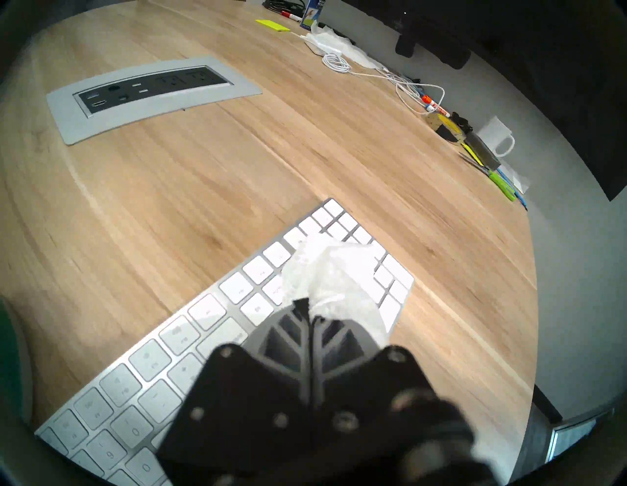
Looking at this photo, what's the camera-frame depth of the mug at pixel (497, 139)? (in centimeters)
I'd estimate 63.6 cm.

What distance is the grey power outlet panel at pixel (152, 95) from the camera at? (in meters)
The grey power outlet panel at pixel (152, 95) sits about 0.226 m away.

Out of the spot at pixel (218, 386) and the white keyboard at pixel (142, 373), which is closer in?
The spot at pixel (218, 386) is in front.

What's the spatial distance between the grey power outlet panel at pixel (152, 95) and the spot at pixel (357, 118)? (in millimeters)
About 302 mm, straight-line.

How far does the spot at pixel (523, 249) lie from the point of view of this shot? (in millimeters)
Roughly 391 mm.

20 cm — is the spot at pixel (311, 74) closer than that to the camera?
no

